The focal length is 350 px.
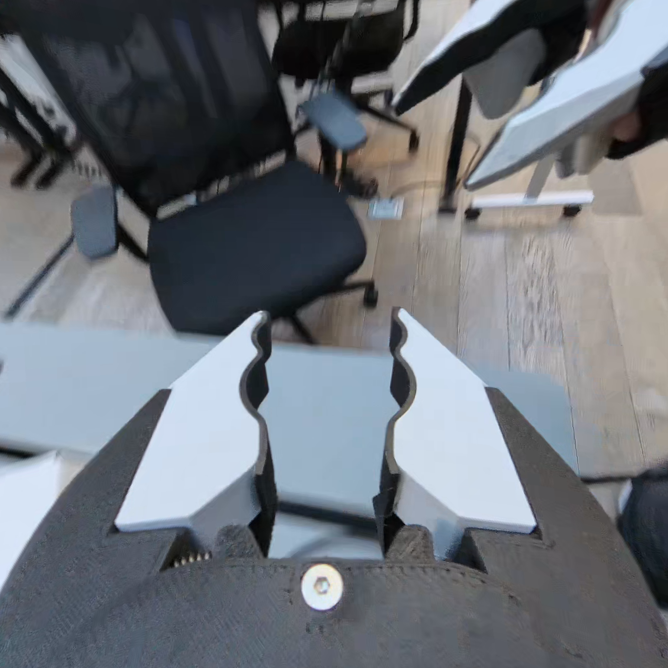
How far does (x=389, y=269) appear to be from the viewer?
140.5 cm

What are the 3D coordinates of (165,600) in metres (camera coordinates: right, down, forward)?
(-0.024, 0.037, 0.048)

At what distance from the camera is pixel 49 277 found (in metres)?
1.664

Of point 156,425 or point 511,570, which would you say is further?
point 156,425

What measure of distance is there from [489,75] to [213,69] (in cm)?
83.8

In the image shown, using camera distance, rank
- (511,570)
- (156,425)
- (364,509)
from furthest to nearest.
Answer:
(364,509)
(156,425)
(511,570)

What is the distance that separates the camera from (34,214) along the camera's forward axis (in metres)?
1.926

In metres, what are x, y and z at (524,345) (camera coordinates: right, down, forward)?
(0.641, 0.040, 1.169)

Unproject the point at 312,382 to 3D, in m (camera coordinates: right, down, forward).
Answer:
(-0.024, 0.056, 0.396)

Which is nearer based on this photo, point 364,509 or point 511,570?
point 511,570

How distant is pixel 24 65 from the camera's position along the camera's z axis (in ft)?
8.047

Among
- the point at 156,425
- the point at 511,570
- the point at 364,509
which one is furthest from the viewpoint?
the point at 364,509

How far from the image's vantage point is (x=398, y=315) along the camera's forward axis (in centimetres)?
12.7

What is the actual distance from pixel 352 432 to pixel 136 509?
0.311 meters

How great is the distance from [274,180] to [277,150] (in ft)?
0.339

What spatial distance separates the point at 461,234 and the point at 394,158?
1.891 ft

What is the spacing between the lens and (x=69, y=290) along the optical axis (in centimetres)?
160.1

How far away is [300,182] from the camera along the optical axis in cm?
93.3

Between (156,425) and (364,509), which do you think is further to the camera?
(364,509)

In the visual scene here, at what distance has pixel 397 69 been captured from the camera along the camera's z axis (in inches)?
81.67

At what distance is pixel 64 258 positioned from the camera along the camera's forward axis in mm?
1717

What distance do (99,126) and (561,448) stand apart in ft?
3.386

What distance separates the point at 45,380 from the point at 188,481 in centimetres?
51.6
